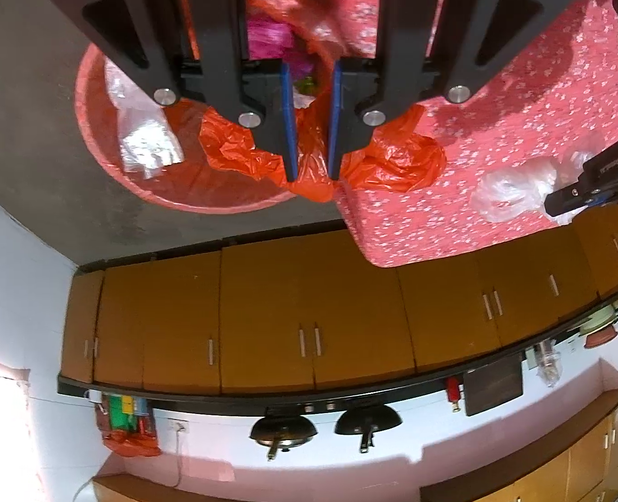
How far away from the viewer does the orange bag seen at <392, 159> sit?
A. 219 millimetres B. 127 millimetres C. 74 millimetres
B
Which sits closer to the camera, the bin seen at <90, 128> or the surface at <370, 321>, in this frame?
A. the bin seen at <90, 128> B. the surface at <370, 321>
A
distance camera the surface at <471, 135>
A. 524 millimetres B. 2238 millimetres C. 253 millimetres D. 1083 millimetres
C
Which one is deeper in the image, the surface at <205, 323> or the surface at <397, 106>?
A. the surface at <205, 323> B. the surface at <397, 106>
A
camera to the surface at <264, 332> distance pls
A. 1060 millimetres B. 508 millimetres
A
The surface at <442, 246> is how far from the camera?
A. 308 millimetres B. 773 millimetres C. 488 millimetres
C
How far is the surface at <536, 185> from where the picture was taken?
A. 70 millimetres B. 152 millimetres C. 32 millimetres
B
